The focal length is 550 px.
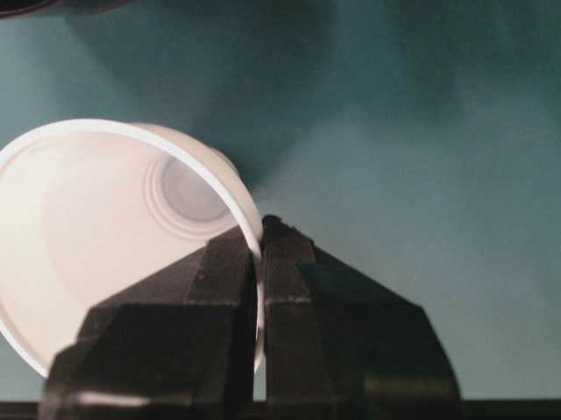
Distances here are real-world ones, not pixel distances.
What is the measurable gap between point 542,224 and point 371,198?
0.064 meters

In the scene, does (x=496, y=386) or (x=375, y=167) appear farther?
(x=496, y=386)

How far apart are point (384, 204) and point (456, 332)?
62 mm

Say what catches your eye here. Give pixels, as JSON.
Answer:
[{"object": "paper cup", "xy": [97, 237]}]

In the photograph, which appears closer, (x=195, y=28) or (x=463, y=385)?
(x=195, y=28)

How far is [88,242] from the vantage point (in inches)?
5.88

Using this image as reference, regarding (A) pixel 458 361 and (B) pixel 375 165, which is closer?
(B) pixel 375 165

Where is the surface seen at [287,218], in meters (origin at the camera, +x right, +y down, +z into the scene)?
(-0.002, -0.007, 0.207)

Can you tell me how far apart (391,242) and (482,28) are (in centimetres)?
8.1

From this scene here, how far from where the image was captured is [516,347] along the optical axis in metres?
0.220

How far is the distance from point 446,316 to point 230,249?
14.0 cm

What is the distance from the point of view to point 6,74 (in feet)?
0.644

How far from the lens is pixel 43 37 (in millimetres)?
190

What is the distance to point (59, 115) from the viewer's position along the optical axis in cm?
20.0

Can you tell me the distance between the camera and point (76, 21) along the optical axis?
7.38 inches

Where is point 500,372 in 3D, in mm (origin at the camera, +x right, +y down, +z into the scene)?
(86, 57, 225)

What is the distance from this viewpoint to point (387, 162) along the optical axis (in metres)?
0.197

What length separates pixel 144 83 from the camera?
193mm
